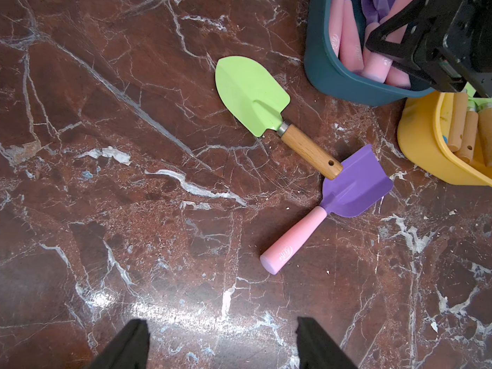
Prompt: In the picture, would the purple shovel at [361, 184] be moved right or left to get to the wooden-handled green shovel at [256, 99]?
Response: left

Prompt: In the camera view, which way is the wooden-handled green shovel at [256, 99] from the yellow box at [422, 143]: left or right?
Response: left

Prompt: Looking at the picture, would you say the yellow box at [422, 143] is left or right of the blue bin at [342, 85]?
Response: right

